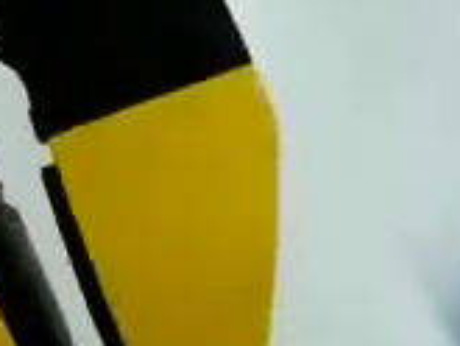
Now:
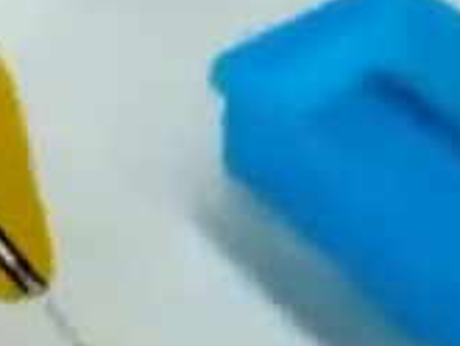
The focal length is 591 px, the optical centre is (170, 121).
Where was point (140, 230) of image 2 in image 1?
[401, 332]
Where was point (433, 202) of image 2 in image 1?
out of view
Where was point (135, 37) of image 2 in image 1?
[404, 143]
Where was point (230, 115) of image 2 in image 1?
out of view
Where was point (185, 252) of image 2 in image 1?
out of view
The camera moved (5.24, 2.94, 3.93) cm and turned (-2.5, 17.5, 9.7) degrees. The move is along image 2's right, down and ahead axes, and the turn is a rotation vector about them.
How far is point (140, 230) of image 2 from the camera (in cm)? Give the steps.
Match in image 1: (401, 332)
Lens distortion: too large to triangulate
Depth by eye ≈ 23.1 cm
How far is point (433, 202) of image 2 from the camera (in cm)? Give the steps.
Match in image 1: out of view, so can't triangulate
Depth by eye ≈ 23.4 cm
